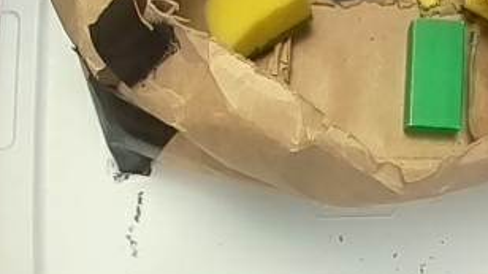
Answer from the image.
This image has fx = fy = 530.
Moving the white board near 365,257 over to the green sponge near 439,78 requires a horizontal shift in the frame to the right.
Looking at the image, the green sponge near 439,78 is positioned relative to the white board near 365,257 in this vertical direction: up.
